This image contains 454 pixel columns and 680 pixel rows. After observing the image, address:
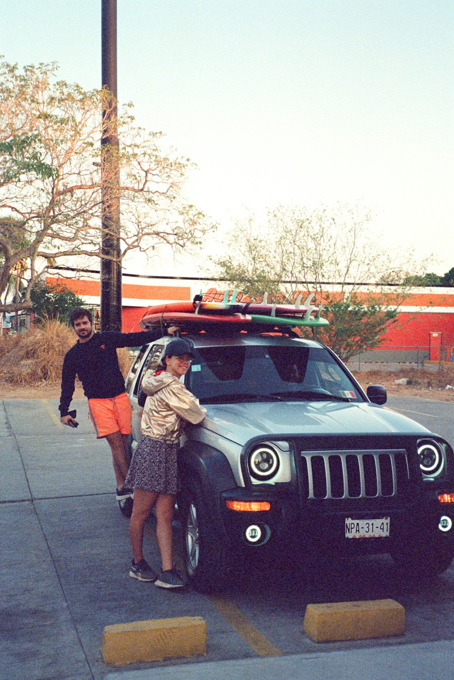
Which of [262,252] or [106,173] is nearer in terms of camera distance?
[106,173]

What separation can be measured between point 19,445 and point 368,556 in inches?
280

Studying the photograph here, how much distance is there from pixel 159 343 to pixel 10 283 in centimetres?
2699

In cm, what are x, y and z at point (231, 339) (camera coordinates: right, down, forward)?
(4, -1, 608)

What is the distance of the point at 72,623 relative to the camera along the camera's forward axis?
4.38 metres

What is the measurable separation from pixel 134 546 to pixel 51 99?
16856 mm

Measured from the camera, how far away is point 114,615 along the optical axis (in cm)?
448

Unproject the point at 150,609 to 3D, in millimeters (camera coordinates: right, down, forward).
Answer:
(-493, 1729, 4578)

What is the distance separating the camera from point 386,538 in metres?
4.39

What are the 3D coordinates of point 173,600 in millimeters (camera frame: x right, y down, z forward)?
(-355, 1734, 4754)

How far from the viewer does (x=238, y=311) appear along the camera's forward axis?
234 inches

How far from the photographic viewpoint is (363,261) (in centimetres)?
2309

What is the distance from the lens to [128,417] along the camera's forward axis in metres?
6.60

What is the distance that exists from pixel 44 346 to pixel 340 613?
1816 centimetres

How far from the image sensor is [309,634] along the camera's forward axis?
13.5 ft

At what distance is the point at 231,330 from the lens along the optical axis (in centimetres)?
628

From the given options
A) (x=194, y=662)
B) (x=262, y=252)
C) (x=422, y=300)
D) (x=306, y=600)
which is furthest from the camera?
(x=422, y=300)

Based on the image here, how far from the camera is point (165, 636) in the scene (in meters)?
3.82

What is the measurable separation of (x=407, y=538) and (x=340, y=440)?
0.73 m

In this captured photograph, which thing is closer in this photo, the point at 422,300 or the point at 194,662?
the point at 194,662

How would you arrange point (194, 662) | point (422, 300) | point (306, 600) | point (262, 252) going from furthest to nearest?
point (422, 300)
point (262, 252)
point (306, 600)
point (194, 662)

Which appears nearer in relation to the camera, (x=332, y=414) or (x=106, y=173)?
(x=332, y=414)

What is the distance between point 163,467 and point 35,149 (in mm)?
15846
